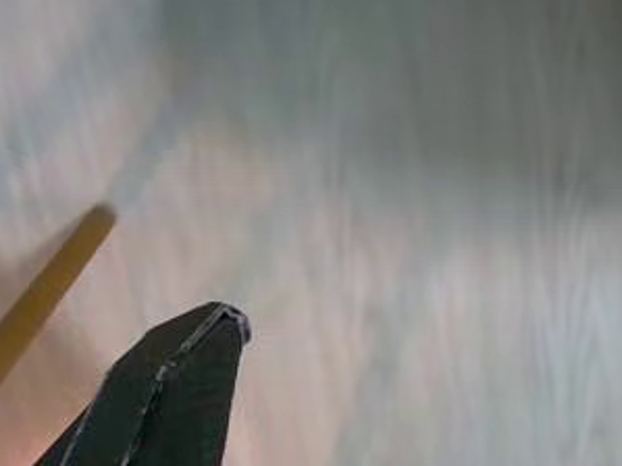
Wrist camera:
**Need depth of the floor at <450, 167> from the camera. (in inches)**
24.1 inches

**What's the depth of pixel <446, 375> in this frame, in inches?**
26.7 inches

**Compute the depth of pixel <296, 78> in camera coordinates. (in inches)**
24.5 inches

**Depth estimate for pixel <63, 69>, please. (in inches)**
26.2 inches

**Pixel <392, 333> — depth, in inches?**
26.7 inches

